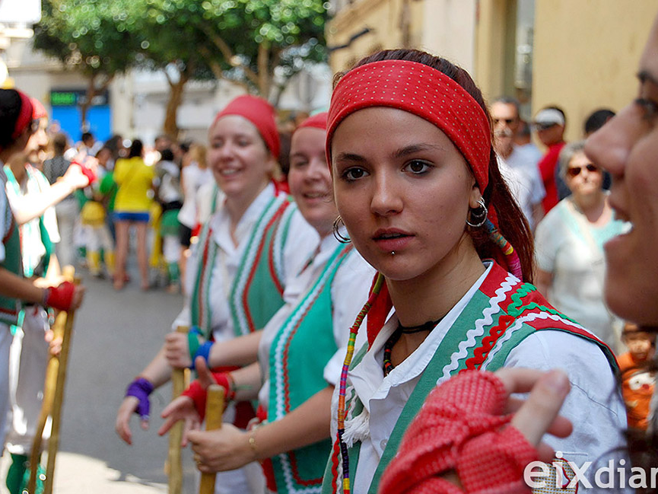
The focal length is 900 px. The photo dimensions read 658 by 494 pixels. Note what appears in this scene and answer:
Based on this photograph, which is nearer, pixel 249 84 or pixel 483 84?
pixel 483 84

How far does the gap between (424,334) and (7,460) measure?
4.86 metres

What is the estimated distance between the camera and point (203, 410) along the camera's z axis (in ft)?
9.80

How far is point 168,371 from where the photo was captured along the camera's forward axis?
346cm

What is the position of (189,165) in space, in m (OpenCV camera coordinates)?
(-1.84, -1.07, 11.84)

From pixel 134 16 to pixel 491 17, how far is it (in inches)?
751

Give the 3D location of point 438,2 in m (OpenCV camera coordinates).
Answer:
(1.60, -3.56, 13.17)

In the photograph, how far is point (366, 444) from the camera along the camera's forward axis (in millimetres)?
1707

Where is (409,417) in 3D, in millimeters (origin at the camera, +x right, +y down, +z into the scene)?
(140, 296, 1567)

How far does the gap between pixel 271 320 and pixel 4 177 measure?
1.67 m

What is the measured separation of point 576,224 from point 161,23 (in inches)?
960

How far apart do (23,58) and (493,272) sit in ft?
170

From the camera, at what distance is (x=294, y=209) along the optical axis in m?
3.56

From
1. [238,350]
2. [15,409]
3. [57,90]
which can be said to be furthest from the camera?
[57,90]

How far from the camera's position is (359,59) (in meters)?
1.86

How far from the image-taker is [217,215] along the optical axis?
384cm

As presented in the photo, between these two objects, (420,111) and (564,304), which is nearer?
(420,111)

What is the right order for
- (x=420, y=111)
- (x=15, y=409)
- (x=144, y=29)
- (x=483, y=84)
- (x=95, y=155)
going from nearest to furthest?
(x=420, y=111)
(x=15, y=409)
(x=483, y=84)
(x=95, y=155)
(x=144, y=29)

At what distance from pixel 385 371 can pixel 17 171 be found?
3.41 meters

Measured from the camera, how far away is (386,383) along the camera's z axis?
1.66m

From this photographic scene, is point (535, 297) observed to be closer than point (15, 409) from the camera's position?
Yes

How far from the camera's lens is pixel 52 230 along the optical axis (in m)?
5.32

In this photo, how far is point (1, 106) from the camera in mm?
4150
